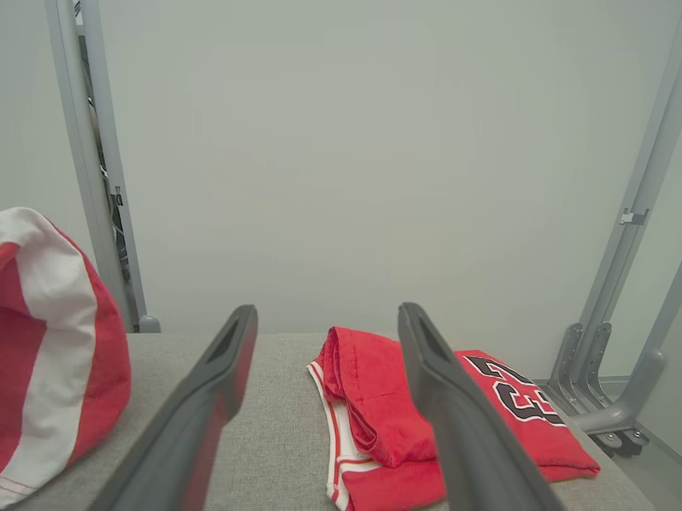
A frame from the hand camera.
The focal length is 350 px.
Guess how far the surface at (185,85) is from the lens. 23.5 inches
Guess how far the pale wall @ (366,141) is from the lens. 25.8 inches
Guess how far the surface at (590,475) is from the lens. 10.3 inches
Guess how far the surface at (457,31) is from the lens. 24.3 inches
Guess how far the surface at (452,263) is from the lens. 29.4 inches
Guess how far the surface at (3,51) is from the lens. 21.0 inches
